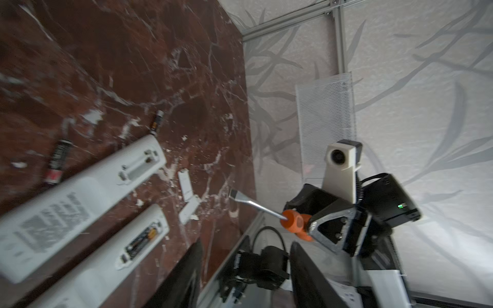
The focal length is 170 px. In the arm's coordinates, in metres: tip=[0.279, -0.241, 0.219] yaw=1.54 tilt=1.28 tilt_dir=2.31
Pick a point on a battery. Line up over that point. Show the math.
Battery: pixel (57, 163)
Where the gripper would land: (59, 233)
Error right in the image ≈ -0.010 m
Error up in the image ≈ 0.062 m
Image right, in the arm's axes = (cos(yaw), sin(yaw)) = (cos(1.54), sin(1.54)) = (0.031, 1.000)
Image up, in the arm's axes = (-sin(yaw), cos(yaw)) = (-1.000, 0.031)
Move = error right × image right + error up × image up = -0.010 × (0.031, 1.000) + 0.062 × (-1.000, 0.031) = (-0.062, -0.008) m
Goal = tip + move = (0.279, -0.241) + (-0.062, -0.008) = (0.217, -0.249) m
Distance to move = √((-0.062)² + (-0.008)²) = 0.063 m
Lined up before the move (within 0.02 m)? 0.063 ≥ 0.02, so no
